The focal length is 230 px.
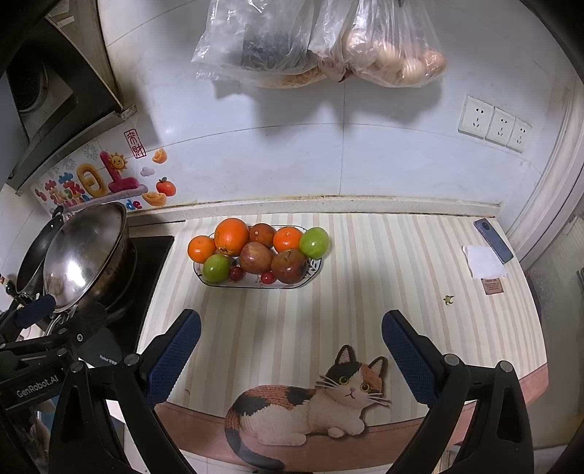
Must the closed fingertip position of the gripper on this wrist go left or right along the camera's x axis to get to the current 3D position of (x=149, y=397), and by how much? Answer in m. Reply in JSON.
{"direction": "left", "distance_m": 0.052}

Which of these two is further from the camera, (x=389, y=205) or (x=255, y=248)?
(x=389, y=205)

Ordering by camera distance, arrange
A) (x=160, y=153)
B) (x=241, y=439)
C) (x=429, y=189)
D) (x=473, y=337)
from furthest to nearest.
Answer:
(x=429, y=189)
(x=160, y=153)
(x=473, y=337)
(x=241, y=439)

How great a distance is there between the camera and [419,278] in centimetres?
42.6

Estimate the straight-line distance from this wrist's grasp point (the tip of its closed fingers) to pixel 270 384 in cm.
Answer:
28.5

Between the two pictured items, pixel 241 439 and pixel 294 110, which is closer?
pixel 241 439

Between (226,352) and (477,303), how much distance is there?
0.541m

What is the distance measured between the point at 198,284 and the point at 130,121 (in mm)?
416

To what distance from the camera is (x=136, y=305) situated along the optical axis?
0.437m

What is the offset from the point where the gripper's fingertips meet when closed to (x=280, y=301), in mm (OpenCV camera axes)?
(-21, 67, 301)

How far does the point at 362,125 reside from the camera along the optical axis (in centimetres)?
38.3

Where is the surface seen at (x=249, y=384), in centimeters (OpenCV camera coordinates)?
(-7.1, 23.6, 33.4)

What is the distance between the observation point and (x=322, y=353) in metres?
0.361

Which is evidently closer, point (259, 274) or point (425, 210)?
point (259, 274)

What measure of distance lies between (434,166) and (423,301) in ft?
1.029

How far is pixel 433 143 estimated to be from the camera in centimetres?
38.6

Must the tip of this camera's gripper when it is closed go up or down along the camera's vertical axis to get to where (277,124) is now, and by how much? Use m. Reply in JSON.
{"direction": "up", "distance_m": 0.278}

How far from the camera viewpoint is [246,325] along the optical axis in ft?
1.327

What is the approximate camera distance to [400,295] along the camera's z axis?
0.409m

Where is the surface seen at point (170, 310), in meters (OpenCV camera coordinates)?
(-0.262, 0.136, 0.433)

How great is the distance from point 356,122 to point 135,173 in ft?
1.815

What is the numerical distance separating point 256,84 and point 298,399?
526mm

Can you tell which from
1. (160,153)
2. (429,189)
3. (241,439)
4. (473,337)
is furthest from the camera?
(429,189)

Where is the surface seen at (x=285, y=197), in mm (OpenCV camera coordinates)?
(-11, -124, 547)

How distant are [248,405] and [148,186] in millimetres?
578

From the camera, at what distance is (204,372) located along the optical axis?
1.145ft

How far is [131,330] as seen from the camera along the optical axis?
39.8cm
